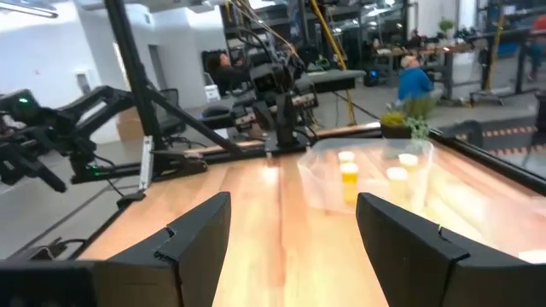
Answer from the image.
The spot at (293,136) sits 75.1 centimeters from the camera.
Looking through the camera, the spot at (227,111) is about 114.3 centimeters away.
Along the camera's viewing axis, the spot at (497,135) is 284.3 centimeters out.
The image puts the spot at (514,203) at a depth of 39.4 centimeters.
